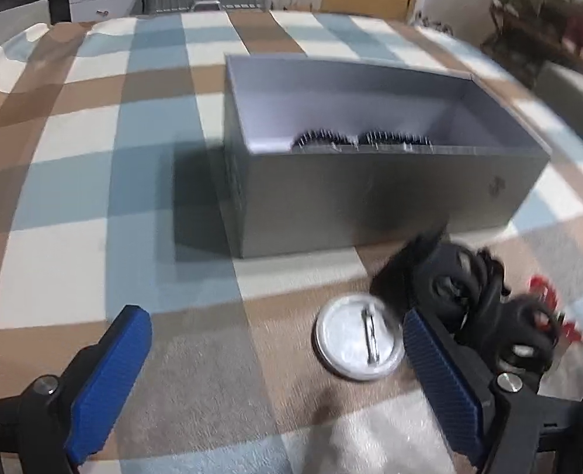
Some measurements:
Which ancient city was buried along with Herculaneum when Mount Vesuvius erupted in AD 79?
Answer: Pompeii
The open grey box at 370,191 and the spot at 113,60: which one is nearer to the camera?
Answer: open grey box at 370,191
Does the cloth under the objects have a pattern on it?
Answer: Yes, it does.
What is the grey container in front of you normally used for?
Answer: It is normally used for holding or storing things.
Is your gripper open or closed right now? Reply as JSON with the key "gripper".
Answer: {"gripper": "open"}
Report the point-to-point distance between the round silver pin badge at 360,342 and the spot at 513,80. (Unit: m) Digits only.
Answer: 0.513
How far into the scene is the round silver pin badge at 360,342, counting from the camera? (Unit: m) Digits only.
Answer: 0.152
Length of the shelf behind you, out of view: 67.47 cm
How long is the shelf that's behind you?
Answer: The shelf behind you is 67.47 cm long.
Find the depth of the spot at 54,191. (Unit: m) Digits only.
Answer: 0.185
